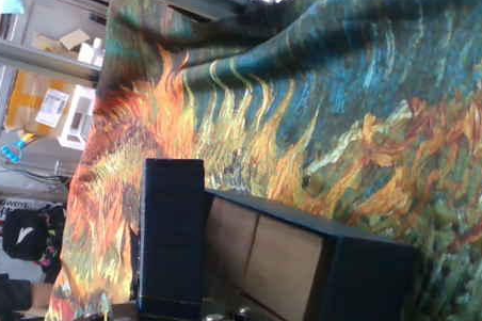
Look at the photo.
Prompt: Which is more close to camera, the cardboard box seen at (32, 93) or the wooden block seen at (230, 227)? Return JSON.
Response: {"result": "wooden block"}

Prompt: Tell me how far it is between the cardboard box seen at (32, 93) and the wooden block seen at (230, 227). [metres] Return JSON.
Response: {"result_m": 1.420}

